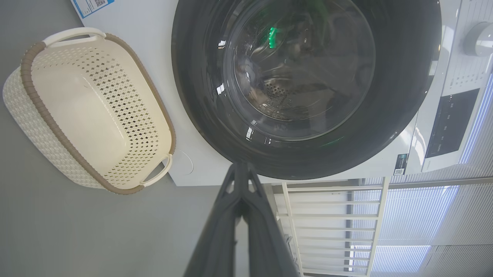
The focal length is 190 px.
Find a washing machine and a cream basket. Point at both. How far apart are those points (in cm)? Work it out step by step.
Washing machine: at (326, 89), depth ≈ 39.9 cm
Cream basket: at (83, 101), depth ≈ 41.0 cm
Gap in the image plane ≈ 53.6 cm
Depth gap = 41.0 − 39.9 = 1.1 cm
Total distance = √(gap in the image plane² + depth gap²) = √(53.6² + 1.1²) = 53.6 cm
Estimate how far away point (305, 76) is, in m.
0.406
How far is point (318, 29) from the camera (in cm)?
35.6
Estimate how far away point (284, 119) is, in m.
0.457
